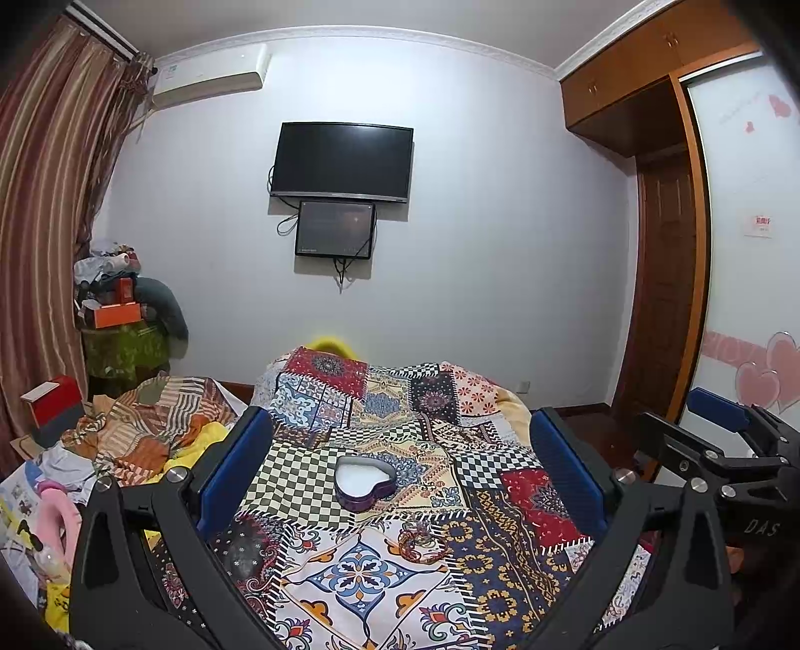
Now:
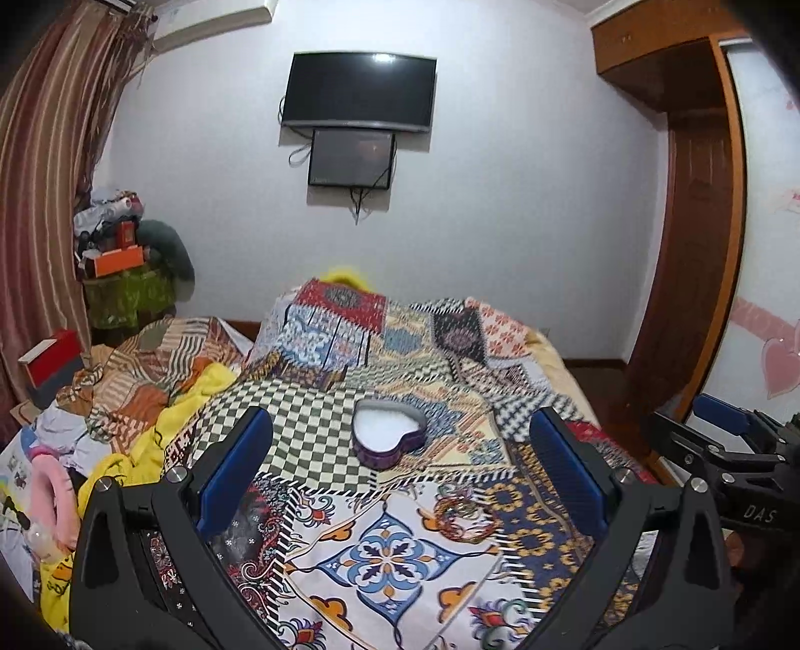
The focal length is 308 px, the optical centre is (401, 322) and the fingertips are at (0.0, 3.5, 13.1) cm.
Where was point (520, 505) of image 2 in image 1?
[470, 537]
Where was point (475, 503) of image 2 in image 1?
[431, 535]
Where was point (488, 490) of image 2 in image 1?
[444, 526]
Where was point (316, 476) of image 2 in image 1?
[306, 516]
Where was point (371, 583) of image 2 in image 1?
[346, 589]
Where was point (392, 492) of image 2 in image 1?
[365, 527]
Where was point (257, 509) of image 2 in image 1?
[258, 539]
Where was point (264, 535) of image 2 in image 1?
[265, 558]
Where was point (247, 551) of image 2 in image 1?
[251, 570]
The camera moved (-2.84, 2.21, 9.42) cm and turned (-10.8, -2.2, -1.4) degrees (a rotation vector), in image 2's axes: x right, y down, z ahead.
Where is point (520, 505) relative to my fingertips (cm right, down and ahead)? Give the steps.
In image 1: (470, 537)
Lens distortion: too large to triangulate
Depth by eye ≈ 25.8 cm
Right of the camera ≈ 12.3 cm
Down from the camera ≈ 18.8 cm
From the fingertips = (right, down, depth) − fingertips = (12.3, 18.8, 25.8) − (0.0, 3.5, 13.1) = (12.3, 15.3, 12.7) cm
Between the fingers? no
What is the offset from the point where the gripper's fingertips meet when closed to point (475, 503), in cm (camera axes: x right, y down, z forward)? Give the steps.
In image 1: (431, 535)
Lens distortion: too large to triangulate
Depth by eye ≈ 26.6 cm
Right of the camera ≈ 7.5 cm
Down from the camera ≈ 18.3 cm
From the fingertips = (right, down, depth) − fingertips = (7.5, 18.3, 26.6) − (0.0, 3.5, 13.1) = (7.5, 14.8, 13.5) cm
Between the fingers? no
